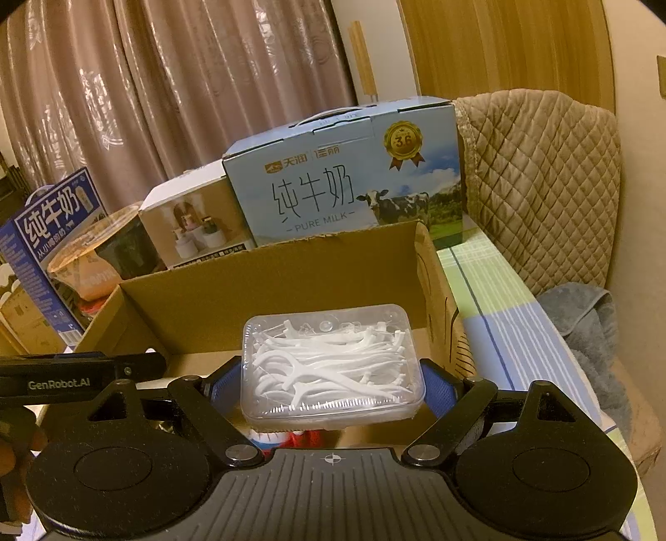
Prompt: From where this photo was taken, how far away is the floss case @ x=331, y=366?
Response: About 121mm.

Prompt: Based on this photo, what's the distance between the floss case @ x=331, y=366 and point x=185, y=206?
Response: About 301mm.

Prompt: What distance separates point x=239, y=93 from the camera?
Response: About 1031mm.

